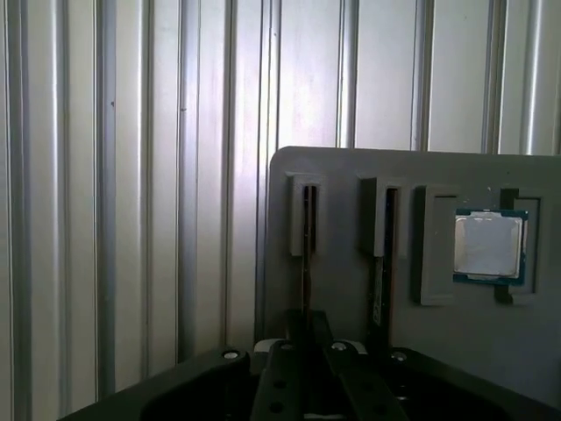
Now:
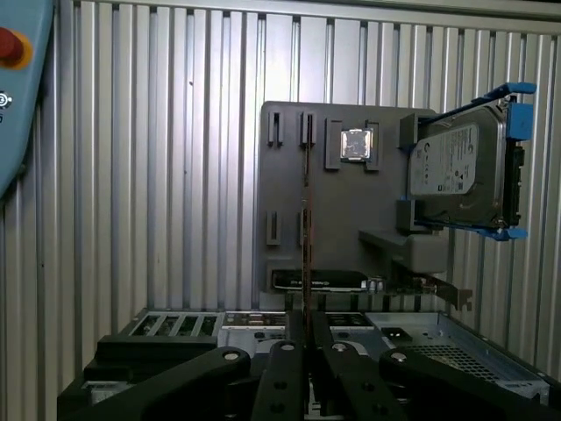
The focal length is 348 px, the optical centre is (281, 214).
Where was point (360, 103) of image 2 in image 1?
[488, 147]
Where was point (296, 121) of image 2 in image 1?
[356, 196]
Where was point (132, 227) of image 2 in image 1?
out of view
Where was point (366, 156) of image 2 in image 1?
[511, 273]
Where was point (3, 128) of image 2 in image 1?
out of view
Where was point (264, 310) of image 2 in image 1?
out of view
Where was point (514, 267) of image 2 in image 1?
out of view
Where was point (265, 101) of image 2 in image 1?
[281, 149]
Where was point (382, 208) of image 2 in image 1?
[537, 375]
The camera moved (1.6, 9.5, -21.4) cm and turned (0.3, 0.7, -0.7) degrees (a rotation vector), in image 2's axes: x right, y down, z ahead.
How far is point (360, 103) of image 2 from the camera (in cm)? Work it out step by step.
Match in image 1: (488, 147)
Lens distortion: small
With the camera's turn undone = (488, 147) rotated by (-0.3, -0.7, 0.7) degrees = (483, 152)
Disparity in x = 483 - 360 = 123 px
Pixels from centre = 483 - 281 = 202 px
Depth = (focal length · move right - pixels from centre · move ahead) / disparity = (348 · 1.6 - 202 · (-21.4)) / 123 = (556.8 - (-4322.8)) / 123 = 4879.6 / 123 = 39.7 cm
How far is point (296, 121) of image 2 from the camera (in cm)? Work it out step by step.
Match in image 1: (356, 196)
Lens distortion: small
With the camera's turn undone = (356, 196) rotated by (-0.3, -0.7, 0.7) degrees = (352, 199)
Disparity in y = 199 - 121 = 78 px
Pixels from centre = 199 - 214 = -15 px
Depth = (focal length · move down - pixels from centre · move ahead) / disparity = (348 · 9.5 - (-15) · (-21.4)) / 78 = (3306 - 321) / 78 = 2985 / 78 = 38.3 cm
